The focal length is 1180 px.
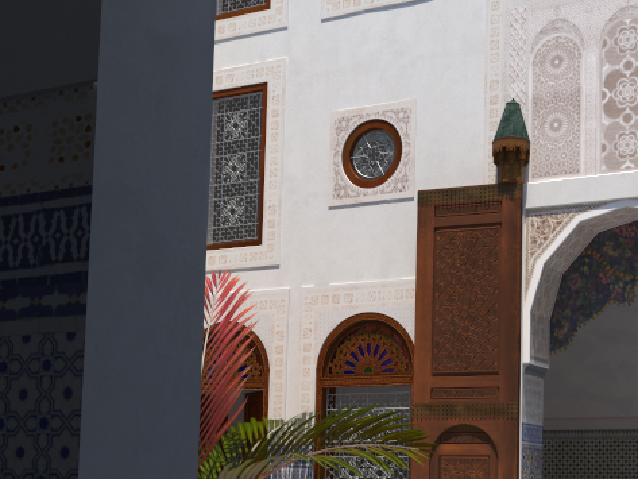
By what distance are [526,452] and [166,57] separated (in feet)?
16.6

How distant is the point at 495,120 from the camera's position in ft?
20.6

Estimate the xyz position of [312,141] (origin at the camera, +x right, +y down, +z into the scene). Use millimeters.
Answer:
(-30, -553, 6908)

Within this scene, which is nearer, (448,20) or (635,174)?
(635,174)

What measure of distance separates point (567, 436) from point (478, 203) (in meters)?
2.65

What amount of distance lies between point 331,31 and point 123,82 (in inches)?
237

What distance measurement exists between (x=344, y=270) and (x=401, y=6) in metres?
1.50

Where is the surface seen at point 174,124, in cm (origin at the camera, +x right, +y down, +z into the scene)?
(-13, -10, 110)

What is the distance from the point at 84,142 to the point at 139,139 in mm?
193

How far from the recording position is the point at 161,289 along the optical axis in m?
1.06

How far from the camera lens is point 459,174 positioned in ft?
20.8

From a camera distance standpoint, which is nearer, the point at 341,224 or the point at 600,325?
the point at 341,224

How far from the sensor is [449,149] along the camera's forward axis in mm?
6392

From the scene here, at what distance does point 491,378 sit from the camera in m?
5.89

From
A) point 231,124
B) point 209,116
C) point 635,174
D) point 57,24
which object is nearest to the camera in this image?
point 209,116

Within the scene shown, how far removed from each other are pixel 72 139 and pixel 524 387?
489 centimetres

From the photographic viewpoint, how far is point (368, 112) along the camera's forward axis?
22.0 ft

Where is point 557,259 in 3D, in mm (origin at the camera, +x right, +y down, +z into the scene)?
(1223, 100, 6009)

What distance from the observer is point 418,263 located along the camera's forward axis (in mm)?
6219

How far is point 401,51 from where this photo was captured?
6.69 meters

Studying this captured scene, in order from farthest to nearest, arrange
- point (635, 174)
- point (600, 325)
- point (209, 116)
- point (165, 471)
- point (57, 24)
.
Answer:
point (600, 325) > point (635, 174) > point (57, 24) > point (209, 116) > point (165, 471)

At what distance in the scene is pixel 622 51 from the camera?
595 cm

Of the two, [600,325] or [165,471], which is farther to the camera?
[600,325]
